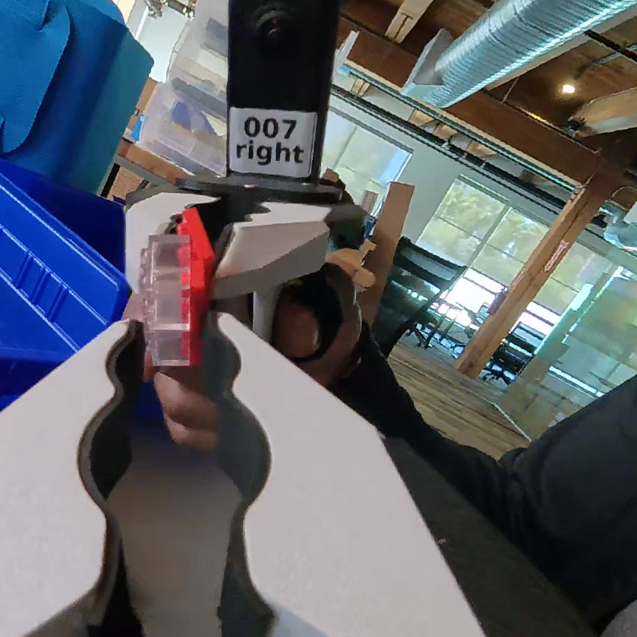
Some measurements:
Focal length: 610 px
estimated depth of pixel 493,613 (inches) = 3
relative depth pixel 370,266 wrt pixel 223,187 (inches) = 69
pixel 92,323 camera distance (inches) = 15
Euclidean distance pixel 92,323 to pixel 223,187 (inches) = 7
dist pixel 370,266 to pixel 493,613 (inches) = 76
